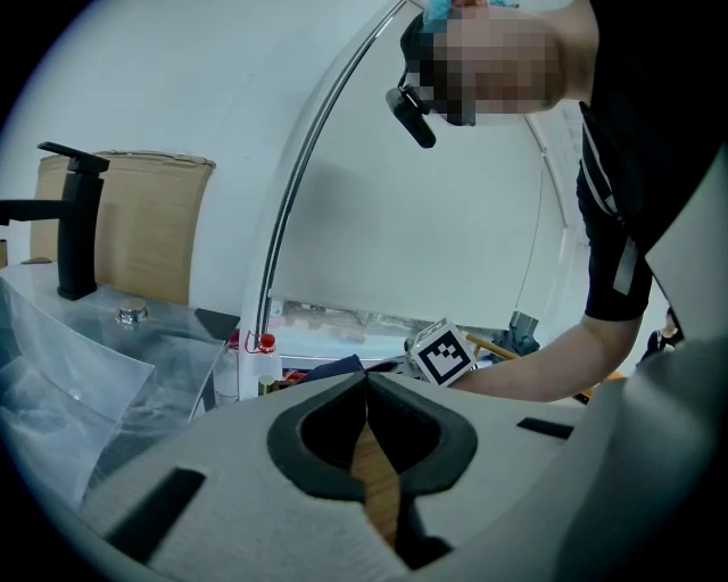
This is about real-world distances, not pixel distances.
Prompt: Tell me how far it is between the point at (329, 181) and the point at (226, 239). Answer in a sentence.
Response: A straight line from the point at (329, 181) to the point at (226, 239) would be 33.5 cm long.

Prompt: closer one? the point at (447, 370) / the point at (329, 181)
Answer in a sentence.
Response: Between the point at (447, 370) and the point at (329, 181), the one closer to the camera is the point at (447, 370).

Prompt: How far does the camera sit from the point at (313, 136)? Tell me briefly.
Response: The scene depth at the point at (313, 136) is 36.9 cm.

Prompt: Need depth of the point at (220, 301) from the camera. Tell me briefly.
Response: The point at (220, 301) sits 21.6 cm from the camera.

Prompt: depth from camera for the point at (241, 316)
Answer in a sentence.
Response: From the viewpoint of this photo, the point at (241, 316) is 24.1 cm away.

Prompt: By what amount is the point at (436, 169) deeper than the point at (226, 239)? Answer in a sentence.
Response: The point at (436, 169) sits deeper in the scene than the point at (226, 239), by 35.0 cm.

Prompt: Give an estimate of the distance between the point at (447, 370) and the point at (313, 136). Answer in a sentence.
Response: In the real scene, the point at (447, 370) and the point at (313, 136) are separated by 60.1 cm, point to point.

